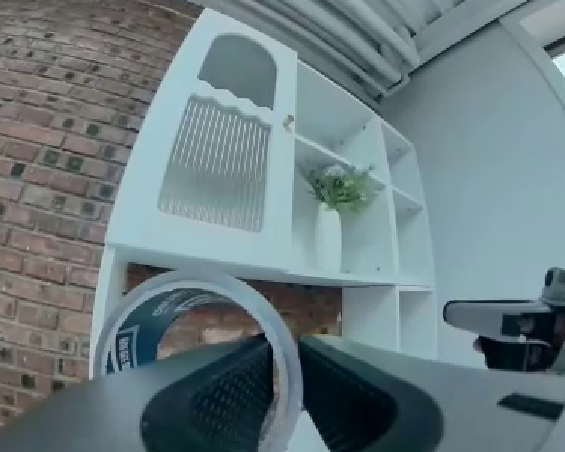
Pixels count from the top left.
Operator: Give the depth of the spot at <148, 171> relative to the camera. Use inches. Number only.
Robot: 12.6
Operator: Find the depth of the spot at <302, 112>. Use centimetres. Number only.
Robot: 83.2
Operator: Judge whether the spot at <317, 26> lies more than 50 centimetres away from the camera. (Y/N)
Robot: Y
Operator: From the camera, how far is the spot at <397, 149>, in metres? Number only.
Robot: 0.990
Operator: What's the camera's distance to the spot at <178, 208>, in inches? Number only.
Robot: 13.4
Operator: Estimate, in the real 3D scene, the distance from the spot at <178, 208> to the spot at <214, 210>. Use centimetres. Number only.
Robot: 6.0
